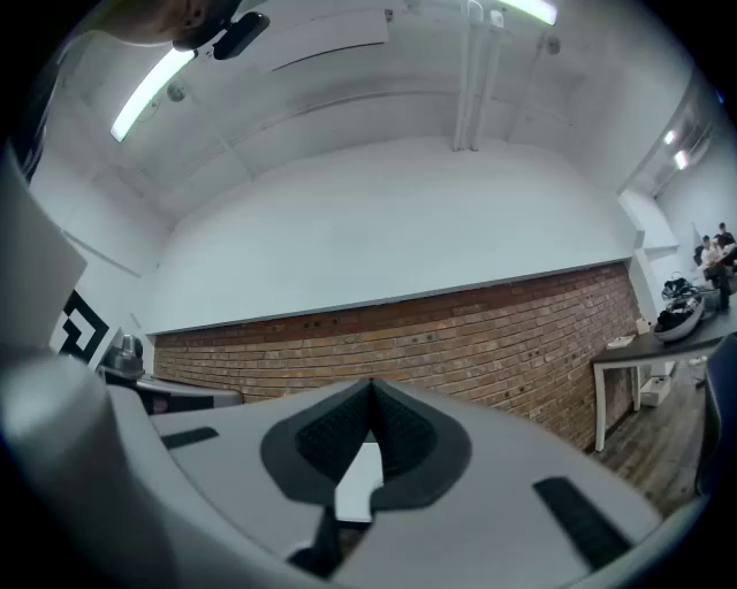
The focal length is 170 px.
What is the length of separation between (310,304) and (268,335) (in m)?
0.442

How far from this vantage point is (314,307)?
95.0cm

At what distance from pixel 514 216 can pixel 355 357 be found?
4.747ft

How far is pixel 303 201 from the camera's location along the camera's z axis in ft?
4.342

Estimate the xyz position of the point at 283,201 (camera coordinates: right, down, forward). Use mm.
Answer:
(-785, -817, 1372)

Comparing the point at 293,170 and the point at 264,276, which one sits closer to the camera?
the point at 264,276

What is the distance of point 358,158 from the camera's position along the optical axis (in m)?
1.461

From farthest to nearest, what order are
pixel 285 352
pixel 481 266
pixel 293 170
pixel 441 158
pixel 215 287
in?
1. pixel 293 170
2. pixel 441 158
3. pixel 215 287
4. pixel 285 352
5. pixel 481 266

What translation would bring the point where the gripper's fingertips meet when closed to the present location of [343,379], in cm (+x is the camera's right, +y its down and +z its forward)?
(-14.8, 43.8, 81.8)

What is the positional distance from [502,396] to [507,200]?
1359 millimetres

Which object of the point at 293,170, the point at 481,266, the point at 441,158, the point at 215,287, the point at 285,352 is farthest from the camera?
the point at 293,170

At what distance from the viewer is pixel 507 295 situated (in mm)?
951

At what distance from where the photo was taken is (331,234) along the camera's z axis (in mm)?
1135

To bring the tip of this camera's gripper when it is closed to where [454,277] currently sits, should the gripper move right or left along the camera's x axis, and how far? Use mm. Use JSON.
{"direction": "right", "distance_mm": 460}

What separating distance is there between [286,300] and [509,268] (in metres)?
1.350

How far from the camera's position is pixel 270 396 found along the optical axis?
0.931m

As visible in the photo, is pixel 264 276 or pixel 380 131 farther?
pixel 380 131

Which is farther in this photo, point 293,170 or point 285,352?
point 293,170

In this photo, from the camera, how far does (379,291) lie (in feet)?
3.052

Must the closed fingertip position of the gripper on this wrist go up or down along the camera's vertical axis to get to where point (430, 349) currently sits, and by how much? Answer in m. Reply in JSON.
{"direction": "down", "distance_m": 0.262}

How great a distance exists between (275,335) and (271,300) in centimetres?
24.6

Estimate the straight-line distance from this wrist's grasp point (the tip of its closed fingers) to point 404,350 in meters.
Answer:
0.895

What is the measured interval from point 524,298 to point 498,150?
1.677 m

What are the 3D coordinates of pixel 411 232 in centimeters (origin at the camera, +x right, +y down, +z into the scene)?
(25.3, -37.4, 104.5)

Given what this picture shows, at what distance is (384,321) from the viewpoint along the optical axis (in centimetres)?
101.2

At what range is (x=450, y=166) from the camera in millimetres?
1259

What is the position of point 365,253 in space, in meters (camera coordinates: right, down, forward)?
(-0.033, -0.235, 1.033)
